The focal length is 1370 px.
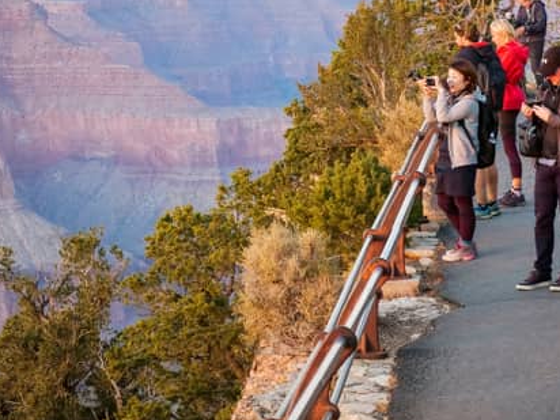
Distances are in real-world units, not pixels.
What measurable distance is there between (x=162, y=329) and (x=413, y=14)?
764 cm

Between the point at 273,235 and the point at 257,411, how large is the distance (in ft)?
10.6

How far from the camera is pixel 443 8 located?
840 inches

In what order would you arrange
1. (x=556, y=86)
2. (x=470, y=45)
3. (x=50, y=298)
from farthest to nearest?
(x=50, y=298)
(x=470, y=45)
(x=556, y=86)

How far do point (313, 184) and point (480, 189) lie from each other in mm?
2095

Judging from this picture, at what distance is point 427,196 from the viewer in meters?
16.2

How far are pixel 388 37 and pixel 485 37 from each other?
905 cm

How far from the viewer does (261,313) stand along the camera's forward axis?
1148cm

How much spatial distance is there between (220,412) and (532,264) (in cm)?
395

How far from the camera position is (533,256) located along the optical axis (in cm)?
1250

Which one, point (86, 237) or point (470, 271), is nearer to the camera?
point (470, 271)

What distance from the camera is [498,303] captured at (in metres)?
10.8

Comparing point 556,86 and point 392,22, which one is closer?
point 556,86

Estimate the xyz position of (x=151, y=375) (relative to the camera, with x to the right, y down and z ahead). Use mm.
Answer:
(-2054, 2647, 22276)

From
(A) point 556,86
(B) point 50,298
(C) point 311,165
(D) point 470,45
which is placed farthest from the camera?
(B) point 50,298

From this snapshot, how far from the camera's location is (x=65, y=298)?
27771 mm

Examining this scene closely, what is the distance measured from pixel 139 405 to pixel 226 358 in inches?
60.7

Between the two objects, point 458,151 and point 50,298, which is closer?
point 458,151

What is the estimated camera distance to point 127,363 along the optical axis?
2365 centimetres

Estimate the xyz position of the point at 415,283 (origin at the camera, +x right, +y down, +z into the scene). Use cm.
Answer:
(112, 61, 1139)

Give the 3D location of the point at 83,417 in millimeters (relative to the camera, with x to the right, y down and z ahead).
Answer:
(-3355, 3544, 23868)

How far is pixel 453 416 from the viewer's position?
26.9 ft

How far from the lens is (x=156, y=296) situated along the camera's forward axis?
2392 cm
